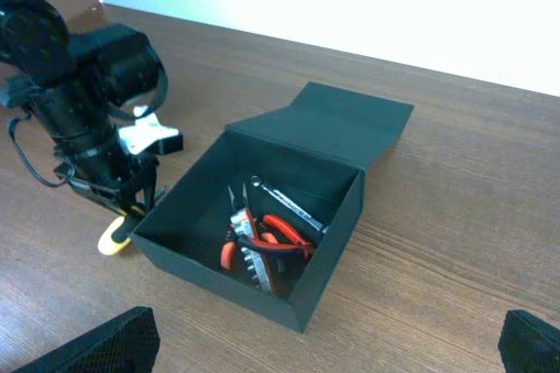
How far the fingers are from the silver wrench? 17.2 inches
